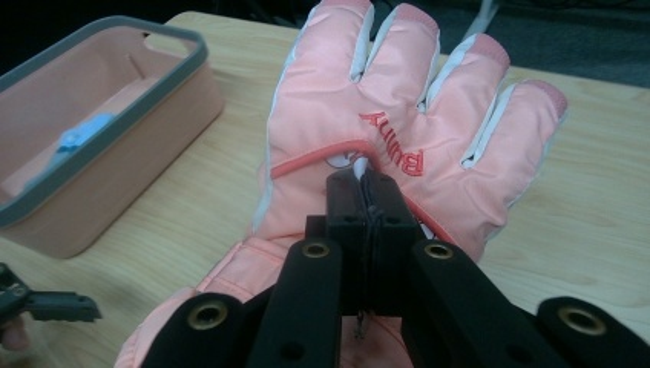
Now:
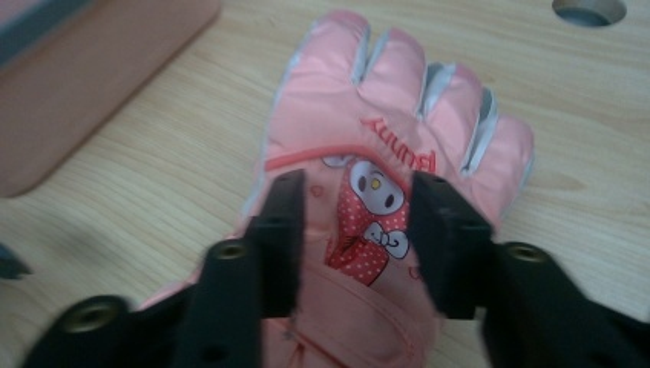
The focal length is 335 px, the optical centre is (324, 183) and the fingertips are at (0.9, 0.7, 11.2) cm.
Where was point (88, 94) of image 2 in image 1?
[128, 179]
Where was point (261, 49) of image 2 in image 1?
[255, 139]
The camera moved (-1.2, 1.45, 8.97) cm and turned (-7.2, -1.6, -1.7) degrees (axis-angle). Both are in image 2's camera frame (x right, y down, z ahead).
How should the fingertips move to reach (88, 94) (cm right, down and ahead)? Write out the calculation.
In image 1: (128, 179)
Lens distortion: small
Corrected for the turn = (128, 179) rotated by (7.2, 1.6, 1.7) degrees = (139, 131)
Parallax in x = 139 − 88 = 51 px
Pixels from centre = 139 − 324 = -185 px
Depth = (focal length × move right − pixels from centre × move ahead) ÷ parallax = (335 × (-1.2) − (-185) × 8.97) ÷ 51 = (-402 − (-1659.45)) ÷ 51 = 1257.45 ÷ 51 = 24.7 cm
Right of the camera ≈ -17.7 cm
Down from the camera ≈ -6.7 cm
Offset = (right, down, depth) − fingertips = (-17.7, -6.7, 24.7) − (0.9, 0.7, 11.2) = (-18.6, -7.4, 13.5) cm
Would the fingertips close on that exact spot? no
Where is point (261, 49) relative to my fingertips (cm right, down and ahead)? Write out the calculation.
In image 1: (255, 139)
Lens distortion: small
Corrected for the turn = (255, 139) rotated by (7.2, 1.6, 1.7) degrees = (265, 94)
Parallax in y = 94 − 49 = 45 px
Pixels from centre = 94 − 183 = -89 px
Depth = (focal length × move down − pixels from centre × move ahead) ÷ parallax = (335 × 1.45 − (-89) × 8.97) ÷ 45 = (485.75 − (-798.33)) ÷ 45 = 1284.08 ÷ 45 = 28.5 cm
Right of the camera = (x − centre x) × depth ÷ focal length = (261 − 324) × 28.5 ÷ 335 = -5.4 cm
Down from the camera = (y − centre y) × depth ÷ focal length = (49 − 183) × 28.5 ÷ 335 = -11.4 cm
Offset = (right, down, depth) − fingertips = (-5.4, -11.4, 28.5) − (0.9, 0.7, 11.2) = (-6.3, -12.1, 17.3) cm
Would the fingertips close on that exact spot? no
